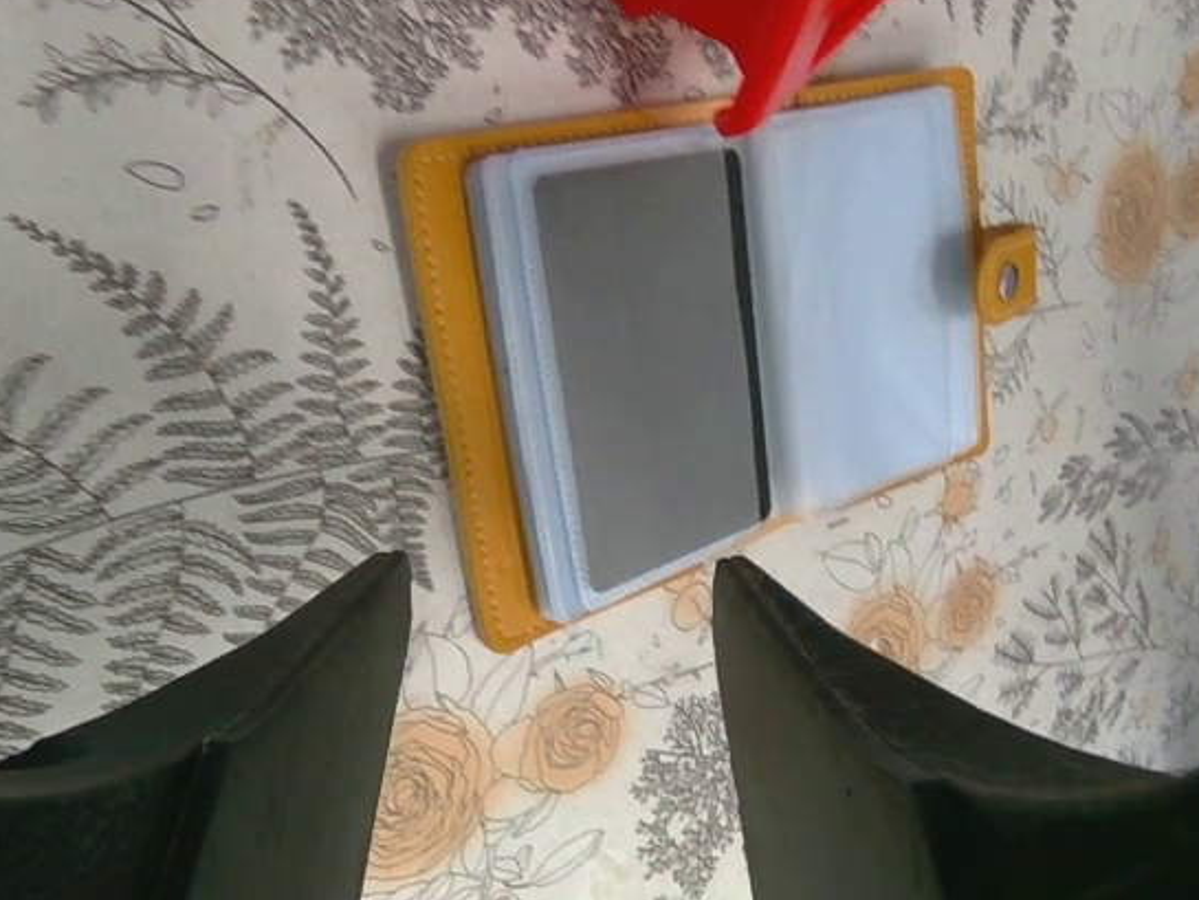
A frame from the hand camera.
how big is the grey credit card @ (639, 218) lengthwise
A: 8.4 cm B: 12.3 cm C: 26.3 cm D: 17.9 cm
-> A
